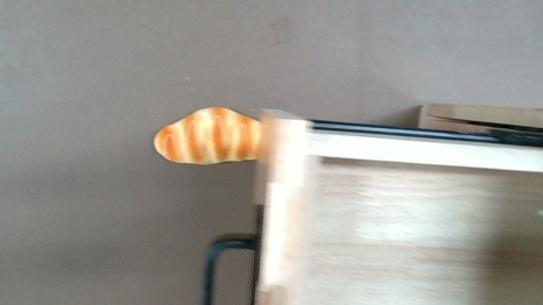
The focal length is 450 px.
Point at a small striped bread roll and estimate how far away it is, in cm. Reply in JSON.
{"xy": [211, 136], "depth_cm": 49.2}
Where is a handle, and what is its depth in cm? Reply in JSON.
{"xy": [238, 242], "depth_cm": 32.4}
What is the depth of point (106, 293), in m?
0.56
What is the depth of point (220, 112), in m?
0.50
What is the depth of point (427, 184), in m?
0.33
